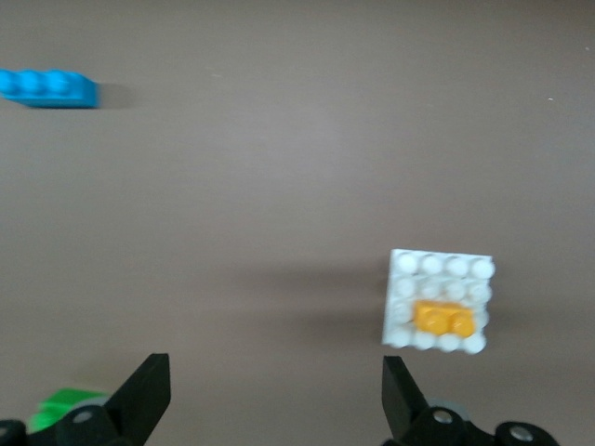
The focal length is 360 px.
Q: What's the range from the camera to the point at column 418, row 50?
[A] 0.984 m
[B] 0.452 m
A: [B] 0.452 m
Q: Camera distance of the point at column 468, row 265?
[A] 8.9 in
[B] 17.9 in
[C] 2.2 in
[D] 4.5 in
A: [B] 17.9 in
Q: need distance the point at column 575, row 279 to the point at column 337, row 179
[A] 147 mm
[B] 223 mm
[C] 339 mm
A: [C] 339 mm
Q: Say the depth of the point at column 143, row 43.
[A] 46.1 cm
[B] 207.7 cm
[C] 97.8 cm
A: [A] 46.1 cm
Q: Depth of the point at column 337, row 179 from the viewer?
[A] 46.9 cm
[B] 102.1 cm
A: [A] 46.9 cm
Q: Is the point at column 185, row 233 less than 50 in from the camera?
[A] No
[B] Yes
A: [B] Yes
